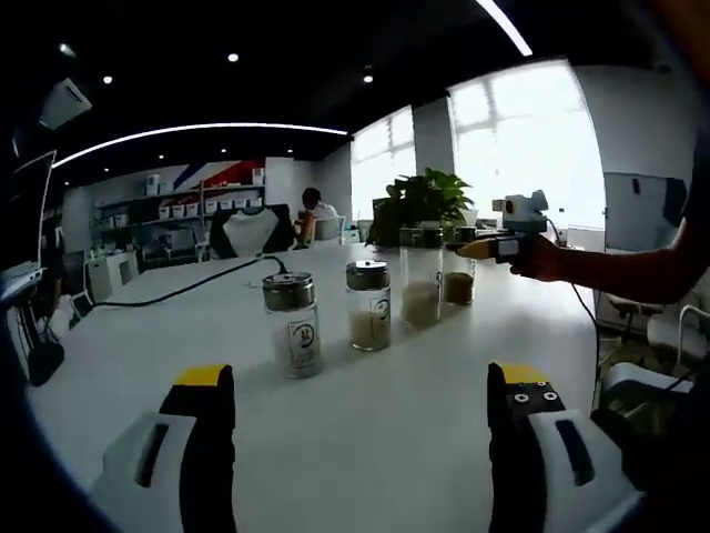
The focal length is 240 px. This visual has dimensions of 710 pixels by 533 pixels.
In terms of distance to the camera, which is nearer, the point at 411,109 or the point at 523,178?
the point at 523,178

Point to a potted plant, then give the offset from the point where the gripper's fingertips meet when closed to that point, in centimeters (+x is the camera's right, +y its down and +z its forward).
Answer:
(422, 202), offset (24.6, -30.9, 78.8)

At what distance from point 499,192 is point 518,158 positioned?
44.3 cm

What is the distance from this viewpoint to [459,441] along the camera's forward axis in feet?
0.35

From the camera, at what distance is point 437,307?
11.15 inches

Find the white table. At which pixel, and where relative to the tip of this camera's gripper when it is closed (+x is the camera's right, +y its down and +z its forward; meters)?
(366, 455), offset (0.005, 0.062, -0.020)

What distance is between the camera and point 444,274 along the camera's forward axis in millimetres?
352

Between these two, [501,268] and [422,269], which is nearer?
[422,269]

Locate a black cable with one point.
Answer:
(189, 287)

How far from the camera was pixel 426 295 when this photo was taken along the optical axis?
27.5 centimetres

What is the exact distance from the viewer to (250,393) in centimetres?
15.6

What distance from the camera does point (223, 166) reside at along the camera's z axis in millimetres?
4188

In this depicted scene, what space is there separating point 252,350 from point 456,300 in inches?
11.79

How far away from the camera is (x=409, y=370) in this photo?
0.19 metres

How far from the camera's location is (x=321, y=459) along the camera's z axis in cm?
10.1

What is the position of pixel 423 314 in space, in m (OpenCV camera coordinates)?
(0.075, 0.061, 0.279)

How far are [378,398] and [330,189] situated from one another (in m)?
5.25

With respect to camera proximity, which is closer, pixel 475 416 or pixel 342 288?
pixel 475 416

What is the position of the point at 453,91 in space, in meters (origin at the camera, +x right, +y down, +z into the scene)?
(1.154, -2.217, 2.195)

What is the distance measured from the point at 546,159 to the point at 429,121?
1.61 metres
